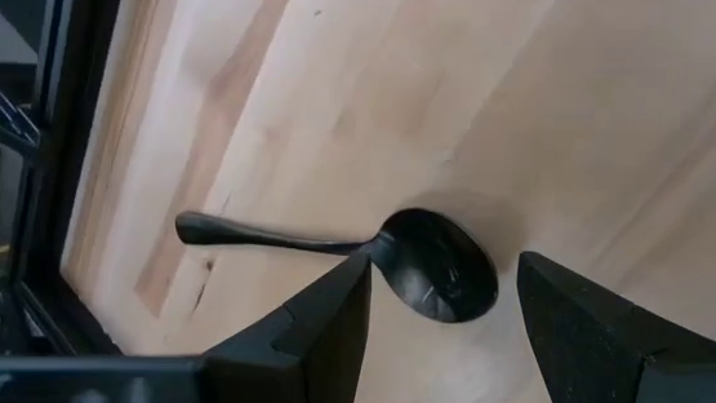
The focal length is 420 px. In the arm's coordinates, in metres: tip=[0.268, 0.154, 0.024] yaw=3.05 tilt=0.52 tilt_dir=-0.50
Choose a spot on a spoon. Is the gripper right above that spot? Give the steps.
Spoon: pixel (435, 264)
Where the gripper would land: (492, 241)
Offset right in the picture ≈ -0.015 m
Offset up in the picture ≈ -0.006 m
Picture right, in the arm's axes = (cos(yaw), sin(yaw)) = (cos(3.05), sin(3.05)) = (-0.996, 0.091)
Picture up, in the arm's axes = (-sin(yaw), cos(yaw)) = (-0.091, -0.996)
Move = offset right × picture right + offset up × picture up = -0.015 × (-0.996, 0.091) + (-0.006) × (-0.091, -0.996) = (0.015, 0.005) m
New position = tip + move = (0.268, 0.154) + (0.015, 0.005) = (0.283, 0.159) m
Length of the move = √(0.015² + 0.005²) = 0.016 m
Lined up (within 0.02 m)? 0.016 < 0.02, so yes
